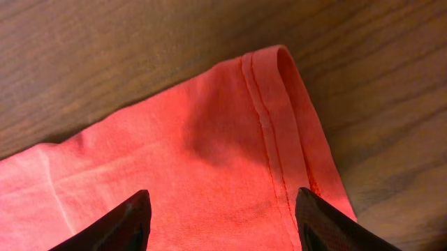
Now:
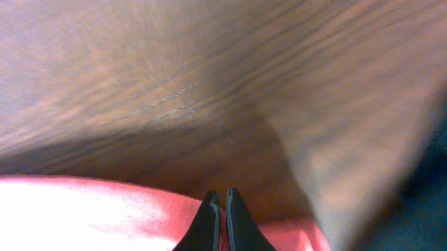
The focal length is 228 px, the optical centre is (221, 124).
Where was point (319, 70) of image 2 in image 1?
[372, 62]
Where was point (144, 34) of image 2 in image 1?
[153, 17]
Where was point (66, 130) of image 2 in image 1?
[66, 125]
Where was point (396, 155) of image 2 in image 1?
out of view
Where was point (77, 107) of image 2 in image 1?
[79, 100]
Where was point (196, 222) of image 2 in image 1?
on the gripper
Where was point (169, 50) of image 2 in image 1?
[180, 36]
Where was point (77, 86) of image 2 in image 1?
[78, 77]
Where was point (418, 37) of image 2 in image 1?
out of view
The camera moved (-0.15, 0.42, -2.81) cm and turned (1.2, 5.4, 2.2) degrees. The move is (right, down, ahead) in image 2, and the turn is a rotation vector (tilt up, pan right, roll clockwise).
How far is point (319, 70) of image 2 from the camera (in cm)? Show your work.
Match in image 1: (372, 62)
Lens distortion: small
With the camera's turn undone = (372, 62) rotated by (-1.2, -5.4, -2.2) degrees = (340, 65)
Parallax in x = 340 - 319 = 21 px
Pixels from centre = 340 - 221 = 119 px
Depth = (focal length × move right - pixels from centre × move ahead) / parallax = (228 × (-0.15) - 119 × (-2.81)) / 21 = (-34.2 - (-334.39)) / 21 = 300.19 / 21 = 14.3 cm
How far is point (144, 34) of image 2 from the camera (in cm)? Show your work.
Match in image 1: (153, 17)
Lens distortion: small
With the camera's turn undone = (153, 17) rotated by (-1.2, -5.4, -2.2) degrees = (126, 22)
Parallax in x = 126 - 144 = -18 px
Pixels from centre = 126 - 221 = -95 px
Depth = (focal length × move right - pixels from centre × move ahead) / parallax = (228 × (-0.15) - (-95) × (-2.81)) / (-18) = (-34.2 - 266.95) / (-18) = -301.15 / (-18) = 16.7 cm
